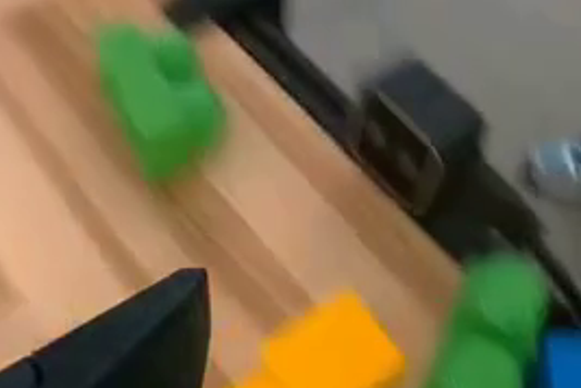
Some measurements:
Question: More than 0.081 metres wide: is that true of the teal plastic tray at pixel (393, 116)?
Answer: I can't tell, because I don't see any teal plastic tray.

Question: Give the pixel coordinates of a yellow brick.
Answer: (327, 369)

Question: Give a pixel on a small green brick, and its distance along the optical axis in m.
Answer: (159, 101), 0.28 metres

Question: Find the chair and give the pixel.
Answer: This photo doesn't show any chair.

